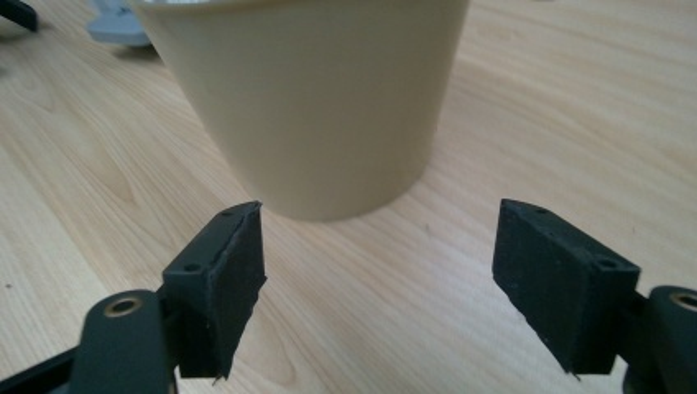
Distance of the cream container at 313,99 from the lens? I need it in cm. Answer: 13.9
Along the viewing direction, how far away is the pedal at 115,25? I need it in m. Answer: 0.308
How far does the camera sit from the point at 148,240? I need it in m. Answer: 0.210
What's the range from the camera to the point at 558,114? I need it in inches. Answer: 9.6
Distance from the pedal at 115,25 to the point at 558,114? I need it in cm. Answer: 36.4
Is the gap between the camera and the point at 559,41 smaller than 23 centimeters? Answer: No
